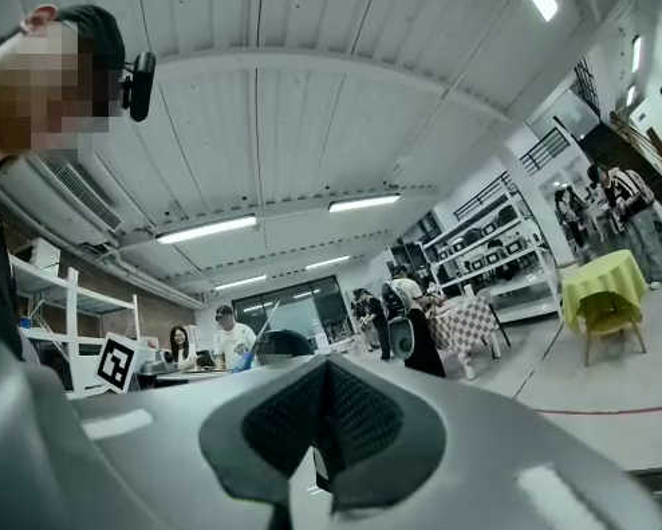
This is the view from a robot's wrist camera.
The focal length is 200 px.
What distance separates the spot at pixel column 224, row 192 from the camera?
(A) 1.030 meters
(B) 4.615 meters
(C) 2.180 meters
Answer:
(C)
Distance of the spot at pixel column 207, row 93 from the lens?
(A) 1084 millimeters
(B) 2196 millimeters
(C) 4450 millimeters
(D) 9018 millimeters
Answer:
(A)
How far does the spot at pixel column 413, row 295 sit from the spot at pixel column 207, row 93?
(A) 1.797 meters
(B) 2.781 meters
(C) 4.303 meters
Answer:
(B)
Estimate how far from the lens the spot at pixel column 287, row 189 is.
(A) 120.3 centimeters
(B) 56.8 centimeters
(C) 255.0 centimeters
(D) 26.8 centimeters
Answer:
(C)
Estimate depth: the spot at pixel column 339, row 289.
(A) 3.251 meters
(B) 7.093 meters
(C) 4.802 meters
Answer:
(C)
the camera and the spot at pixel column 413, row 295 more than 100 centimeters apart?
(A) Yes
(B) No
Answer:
(A)
